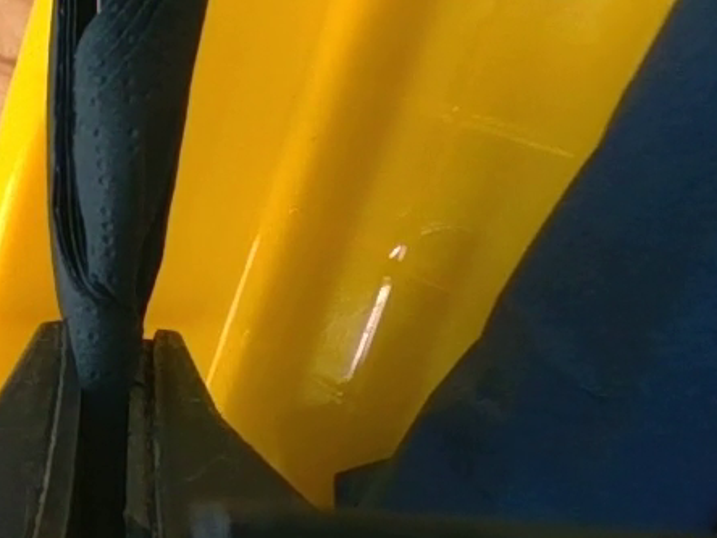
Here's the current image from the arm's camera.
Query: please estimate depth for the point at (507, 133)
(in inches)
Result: That's 7.4 inches.
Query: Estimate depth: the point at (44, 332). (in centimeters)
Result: Estimated at 13.8 centimeters.
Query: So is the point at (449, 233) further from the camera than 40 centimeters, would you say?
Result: No.
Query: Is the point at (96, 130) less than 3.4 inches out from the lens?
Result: No.
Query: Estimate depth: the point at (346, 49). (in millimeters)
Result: I'd say 200 millimeters.
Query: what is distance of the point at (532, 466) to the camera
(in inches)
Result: Its depth is about 6.1 inches.
